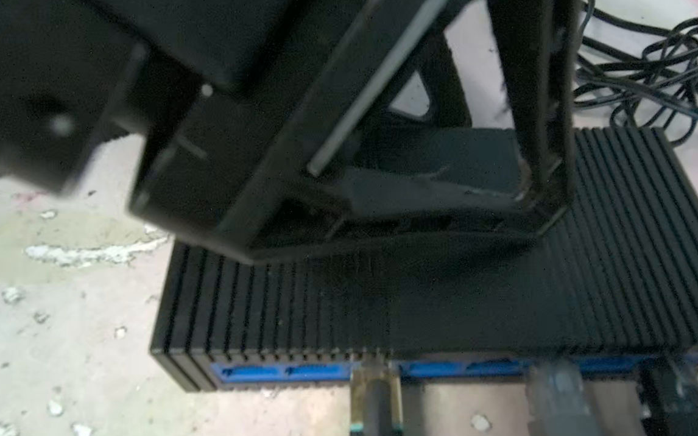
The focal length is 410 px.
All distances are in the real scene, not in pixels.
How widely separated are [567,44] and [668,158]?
0.080m

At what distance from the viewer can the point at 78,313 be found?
12.0cm

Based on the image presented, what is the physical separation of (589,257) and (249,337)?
3.31 inches

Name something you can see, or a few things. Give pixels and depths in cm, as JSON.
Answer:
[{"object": "grey plug", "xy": [561, 405], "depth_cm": 8.8}, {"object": "black ribbed switch box", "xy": [631, 259], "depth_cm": 10.0}, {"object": "black plug", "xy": [682, 424], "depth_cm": 8.5}]

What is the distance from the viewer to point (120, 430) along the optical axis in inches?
4.07

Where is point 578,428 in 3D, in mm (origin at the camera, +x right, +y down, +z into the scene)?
(51, 44, 85)

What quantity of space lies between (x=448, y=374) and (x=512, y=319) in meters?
0.021

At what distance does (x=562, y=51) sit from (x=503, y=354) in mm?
59

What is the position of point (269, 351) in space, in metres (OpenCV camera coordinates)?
(-0.017, 0.027, 0.089)

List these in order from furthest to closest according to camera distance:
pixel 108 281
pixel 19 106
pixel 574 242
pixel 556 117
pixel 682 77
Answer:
1. pixel 682 77
2. pixel 108 281
3. pixel 574 242
4. pixel 556 117
5. pixel 19 106

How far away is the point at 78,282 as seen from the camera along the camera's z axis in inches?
4.93

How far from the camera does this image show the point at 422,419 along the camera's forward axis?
0.342 ft

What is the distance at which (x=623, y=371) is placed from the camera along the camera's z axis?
0.334ft

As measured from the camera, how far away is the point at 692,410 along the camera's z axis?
86mm

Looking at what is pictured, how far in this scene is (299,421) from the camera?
0.342 feet

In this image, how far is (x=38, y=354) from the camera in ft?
0.374

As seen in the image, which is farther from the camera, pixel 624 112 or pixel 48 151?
pixel 624 112

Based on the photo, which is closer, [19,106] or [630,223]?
[19,106]
